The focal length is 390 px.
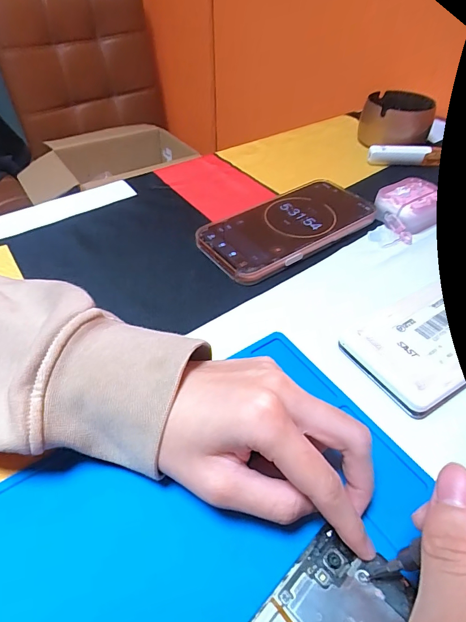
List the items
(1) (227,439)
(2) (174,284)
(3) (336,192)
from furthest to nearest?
(3) (336,192)
(2) (174,284)
(1) (227,439)

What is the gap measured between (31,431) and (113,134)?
3.207ft

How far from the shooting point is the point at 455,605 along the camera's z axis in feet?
0.36

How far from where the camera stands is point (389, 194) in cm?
36.7

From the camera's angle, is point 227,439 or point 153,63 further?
point 153,63

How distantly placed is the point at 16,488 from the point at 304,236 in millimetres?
277

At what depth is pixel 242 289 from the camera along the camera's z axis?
0.31m

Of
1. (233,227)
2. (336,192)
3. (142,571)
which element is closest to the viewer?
(142,571)

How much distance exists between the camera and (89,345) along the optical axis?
0.658 ft

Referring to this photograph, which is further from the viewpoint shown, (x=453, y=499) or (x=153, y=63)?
(x=153, y=63)

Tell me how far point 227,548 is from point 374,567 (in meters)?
0.07

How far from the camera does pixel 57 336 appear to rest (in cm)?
19.5

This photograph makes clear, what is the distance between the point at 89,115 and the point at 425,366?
45.78 inches

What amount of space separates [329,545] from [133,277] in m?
0.23

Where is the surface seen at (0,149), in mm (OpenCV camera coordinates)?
(-667, -461, 1111)

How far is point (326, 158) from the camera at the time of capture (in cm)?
49.8

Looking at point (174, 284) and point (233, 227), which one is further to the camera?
point (233, 227)

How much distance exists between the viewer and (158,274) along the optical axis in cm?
32.7

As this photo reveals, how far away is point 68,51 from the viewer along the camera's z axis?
969mm

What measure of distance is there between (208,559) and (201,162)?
1.301 ft

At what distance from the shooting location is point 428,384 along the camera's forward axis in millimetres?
232

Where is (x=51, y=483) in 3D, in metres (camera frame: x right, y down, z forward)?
(-0.095, 0.090, 0.203)

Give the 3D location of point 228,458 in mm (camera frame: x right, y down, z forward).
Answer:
(-2, 65, 173)
